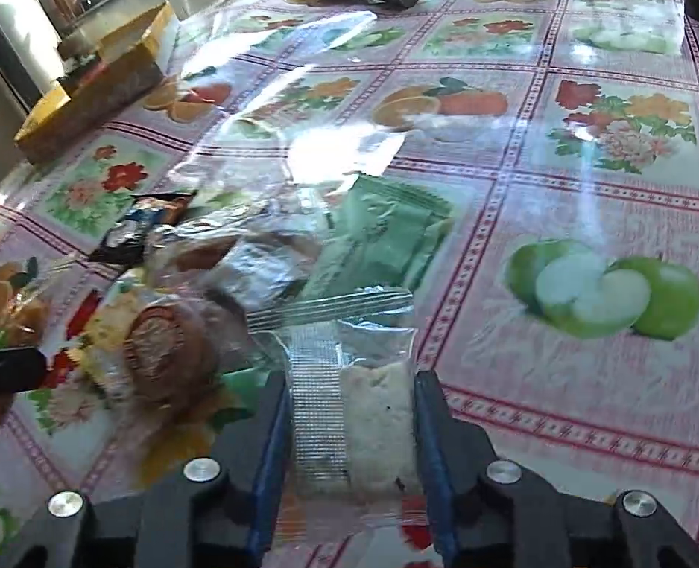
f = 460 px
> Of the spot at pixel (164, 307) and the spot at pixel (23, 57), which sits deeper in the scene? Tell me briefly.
The spot at pixel (23, 57), I'd say.
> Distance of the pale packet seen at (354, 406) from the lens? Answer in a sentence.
I'd say 112 millimetres.
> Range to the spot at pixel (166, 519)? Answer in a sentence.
It's roughly 62 millimetres from the lens.
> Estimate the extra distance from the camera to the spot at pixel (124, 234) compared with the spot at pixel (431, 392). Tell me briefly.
162 millimetres, approximately.
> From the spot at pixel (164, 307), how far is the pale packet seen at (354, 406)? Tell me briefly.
Roughly 124 millimetres.
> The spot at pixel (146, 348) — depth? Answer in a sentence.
The depth is 192 millimetres.
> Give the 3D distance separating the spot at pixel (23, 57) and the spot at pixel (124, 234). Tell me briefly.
1876 millimetres or so.
